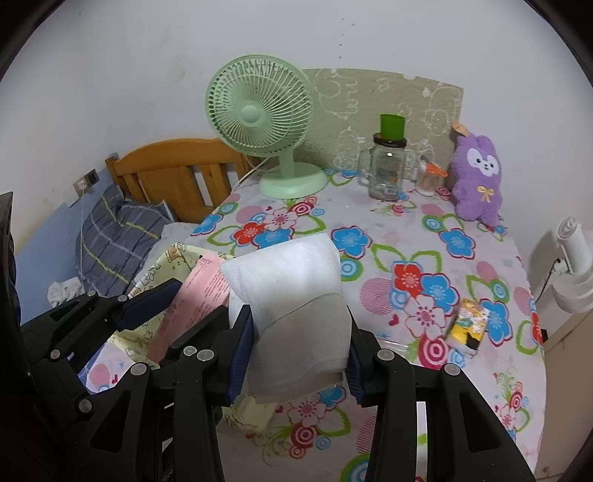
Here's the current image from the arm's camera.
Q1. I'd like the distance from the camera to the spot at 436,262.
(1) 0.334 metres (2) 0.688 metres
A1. 1

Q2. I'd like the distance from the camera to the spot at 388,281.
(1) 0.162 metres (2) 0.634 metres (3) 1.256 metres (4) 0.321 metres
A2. 4

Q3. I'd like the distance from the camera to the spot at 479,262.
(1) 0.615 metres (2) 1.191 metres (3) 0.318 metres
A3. 3

